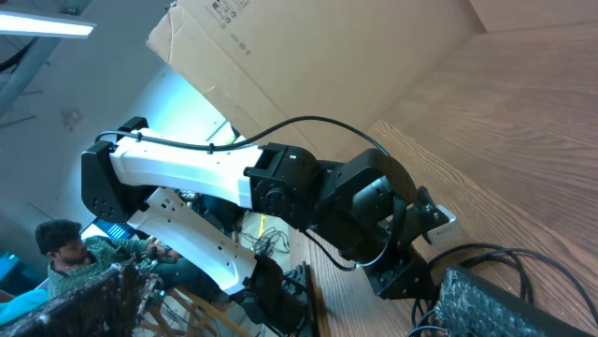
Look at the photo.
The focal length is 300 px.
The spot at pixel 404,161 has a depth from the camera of 69.7 centimeters.
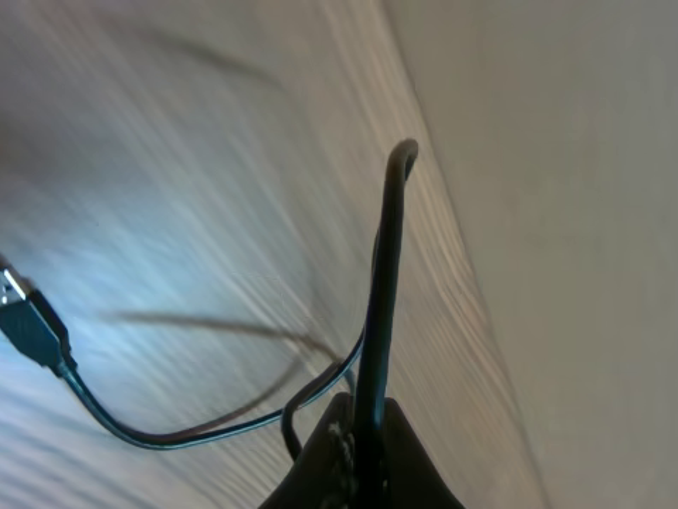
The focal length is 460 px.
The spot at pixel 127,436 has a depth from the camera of 21.9 centimeters.
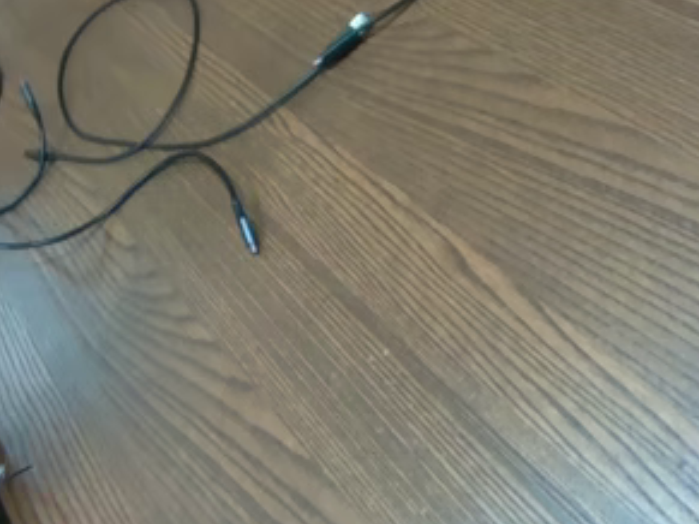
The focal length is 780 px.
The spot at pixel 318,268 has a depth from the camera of 54.5 centimeters.
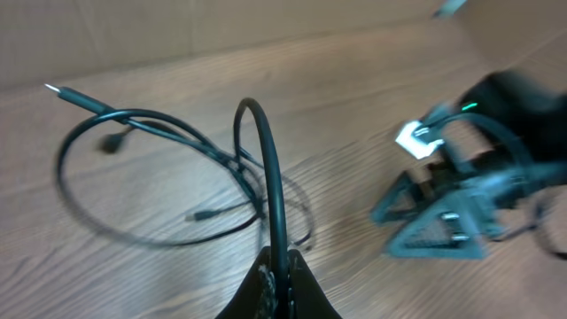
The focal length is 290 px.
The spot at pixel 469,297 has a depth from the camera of 51.2 centimeters.
